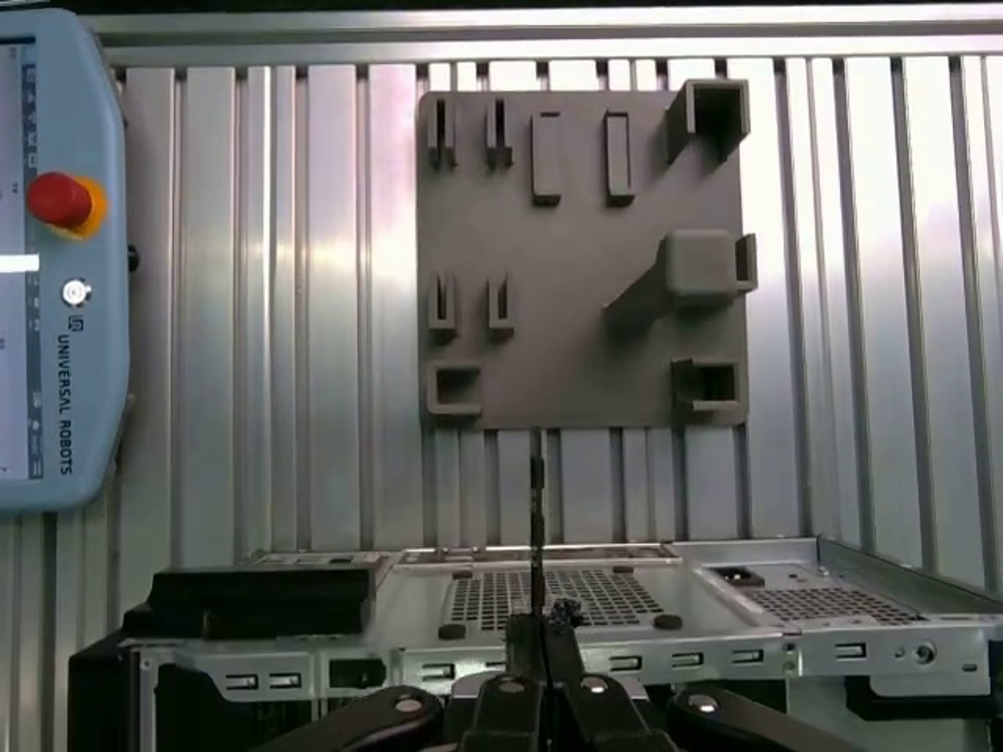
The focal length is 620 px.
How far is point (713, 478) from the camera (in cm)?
39.4
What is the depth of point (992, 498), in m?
0.40
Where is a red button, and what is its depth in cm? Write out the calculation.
Pixel: (60, 202)
Edges: (51, 225), (67, 176)
Apparent span = √((67 − 51)² + (225 − 176)²) = 52 px
Actual span ≈ 2.8 cm
Depth = focal length × actual span ÷ apparent span = 620 × 2.8 ÷ 52 = 33.4 cm
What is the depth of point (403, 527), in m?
0.39
